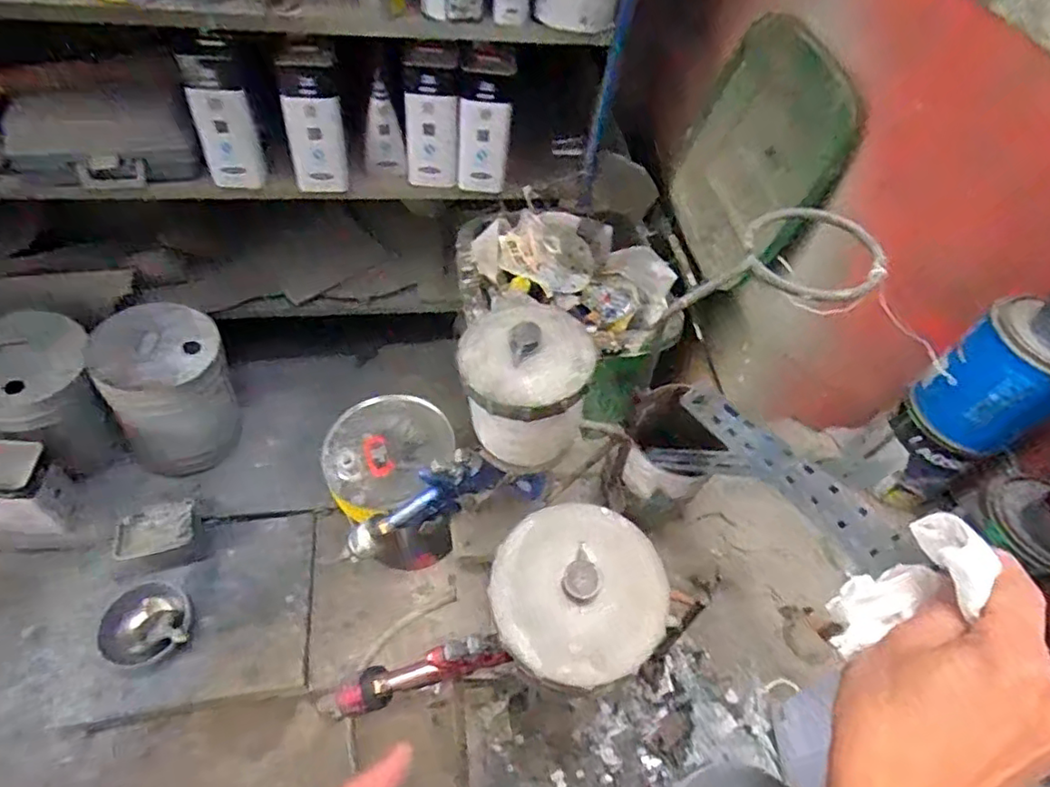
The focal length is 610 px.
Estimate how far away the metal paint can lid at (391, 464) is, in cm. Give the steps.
Opposite edges: (329, 492), (446, 416)
True size ≈ 28.9 cm
Size in pixels = sqrt((446 - 329)^2 + (492 - 416)^2) = 140 px
Distance from the camera = focal length * true size / size in pixels = 610 * 28.9 / 140 = 125.9 cm
